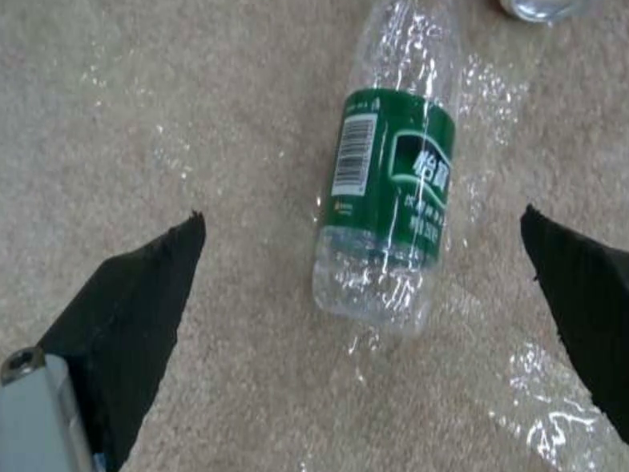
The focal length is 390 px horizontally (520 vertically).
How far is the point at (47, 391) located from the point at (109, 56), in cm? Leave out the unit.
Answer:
24.5
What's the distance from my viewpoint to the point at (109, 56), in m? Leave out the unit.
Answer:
0.265
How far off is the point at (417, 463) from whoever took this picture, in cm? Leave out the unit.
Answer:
24.7
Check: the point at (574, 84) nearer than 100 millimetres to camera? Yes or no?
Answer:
no
